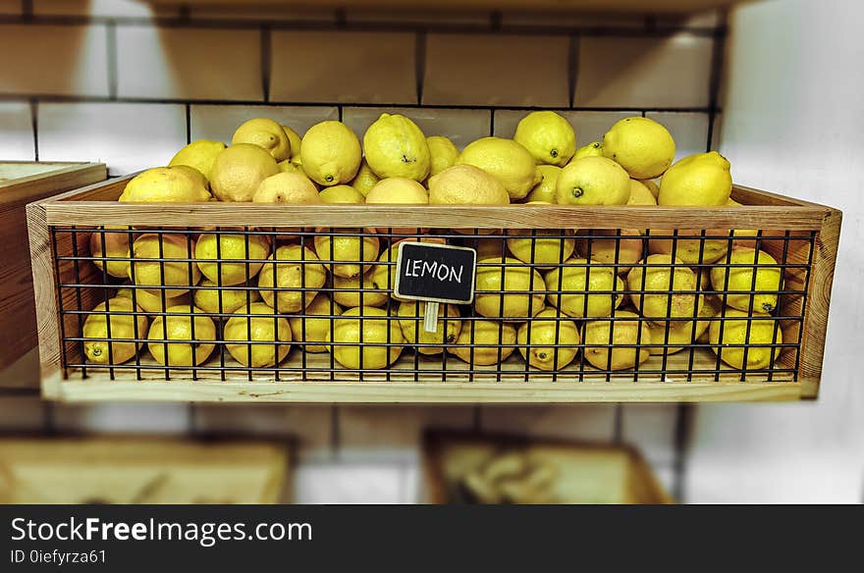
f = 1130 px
<question>In this picture, how far from the camera is the yellow lemon at (165, 186)? Use a full sentence.</question>
<answer>The range from the camera to the yellow lemon at (165, 186) is 107.6 cm.</answer>
<question>Along its longest axis, how long is the wooden slat at (434, 213)? Use a full sentence.</question>
<answer>Measured end to end, the wooden slat at (434, 213) is approximately 70.2 cm.</answer>
<question>How far off is the wooden crate at (429, 384) from whoever took this picture? Use a full sentence.</question>
<answer>The wooden crate at (429, 384) is at a depth of 106.1 cm.</answer>
<question>In actual size, not how it looks in the picture, is the pile of lemons or the yellow lemon at (165, 186) bigger? Use a full sentence.</question>
<answer>Of the pile of lemons and the yellow lemon at (165, 186), the one you would call bigger is the pile of lemons.</answer>
<question>Could you tell me how long the wooden crate at (429, 384) is in the real world? Use a full sentence.</question>
<answer>The maximum extent of the wooden crate at (429, 384) is roughly 73.0 cm.</answer>
<question>If you measured straight from the wooden crate at (429, 384) to the yellow lemon at (165, 186) with a ruler, what would you get? Use a full sentence.</question>
<answer>The wooden crate at (429, 384) and the yellow lemon at (165, 186) sit about 31.2 cm from each other.</answer>
